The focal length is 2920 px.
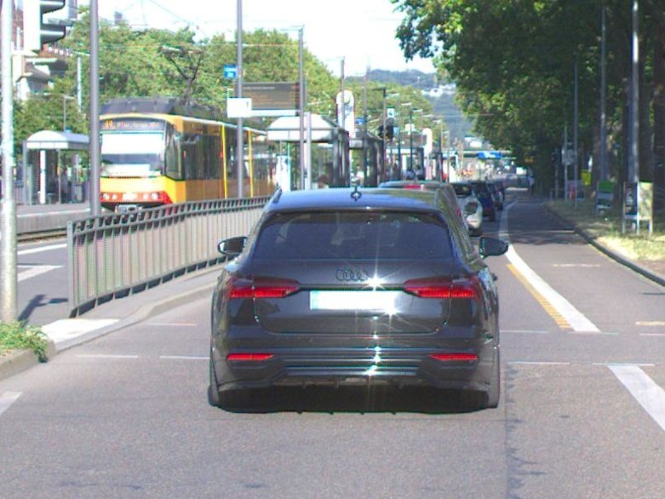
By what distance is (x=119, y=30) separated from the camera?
31933 millimetres

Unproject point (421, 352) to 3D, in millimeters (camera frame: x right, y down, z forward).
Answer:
(538, 621, 17614)

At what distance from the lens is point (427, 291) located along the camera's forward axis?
696 inches

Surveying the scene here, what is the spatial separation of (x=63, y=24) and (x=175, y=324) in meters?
3.90

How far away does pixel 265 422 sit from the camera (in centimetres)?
1823

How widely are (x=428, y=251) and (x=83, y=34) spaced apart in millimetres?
9225

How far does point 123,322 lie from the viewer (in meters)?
28.2

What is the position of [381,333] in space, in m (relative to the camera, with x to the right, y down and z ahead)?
(0.30, 0.51, 17.67)

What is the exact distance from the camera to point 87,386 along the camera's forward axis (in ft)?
68.0

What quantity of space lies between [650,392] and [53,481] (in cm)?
703

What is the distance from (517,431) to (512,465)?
205 centimetres

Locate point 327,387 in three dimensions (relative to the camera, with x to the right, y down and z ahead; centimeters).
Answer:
(-3, 83, 1770)

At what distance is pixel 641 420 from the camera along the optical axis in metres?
18.6

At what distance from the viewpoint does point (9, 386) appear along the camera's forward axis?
66.5 feet

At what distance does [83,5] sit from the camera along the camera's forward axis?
26.1m

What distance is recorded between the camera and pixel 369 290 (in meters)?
17.5
